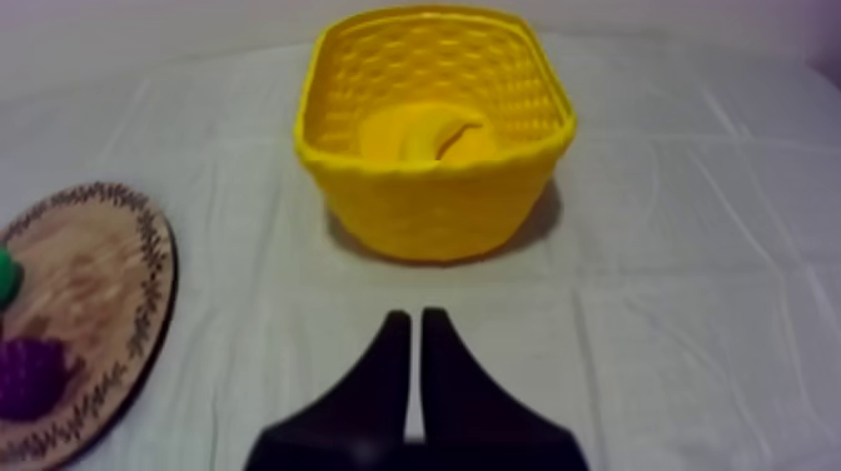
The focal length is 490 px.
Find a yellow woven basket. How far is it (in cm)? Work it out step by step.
Position in the image: (432, 211)
Endpoints: (294, 134), (575, 134)
Size in pixels = 575 - 294 = 281 px
Real size ≈ 16.8 cm
Distance = focal length · real size / size in pixels = 490 · 16.8 / 281 = 29.3 cm
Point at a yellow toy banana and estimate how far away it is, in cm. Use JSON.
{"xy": [419, 130], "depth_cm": 43.9}
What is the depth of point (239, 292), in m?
0.334
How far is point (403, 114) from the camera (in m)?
0.454
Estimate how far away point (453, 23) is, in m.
0.405
